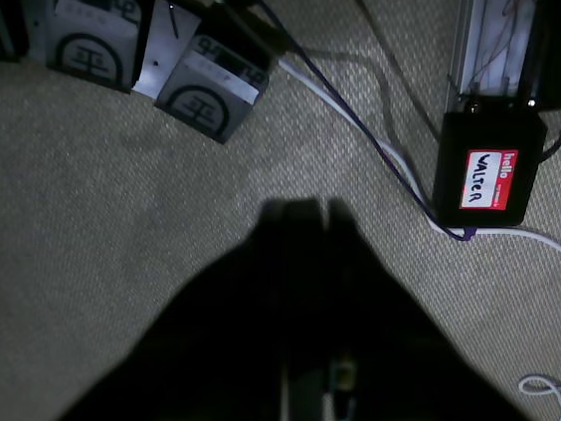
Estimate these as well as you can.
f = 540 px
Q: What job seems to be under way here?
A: Unclear; the gripper doesn't seem to be holding anything.
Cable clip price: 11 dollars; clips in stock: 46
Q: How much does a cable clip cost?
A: A cable clip costs 11 dollars.
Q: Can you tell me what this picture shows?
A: A dark gripper reaches over a grey fabric-like surface with thin cables, a black box bearing a red and white name sticker, and some grey block-shaped objects with printed black symbols.
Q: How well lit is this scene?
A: Rather dim, with dark shadows.
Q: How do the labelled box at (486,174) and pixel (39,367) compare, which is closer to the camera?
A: labelled box at (486,174)
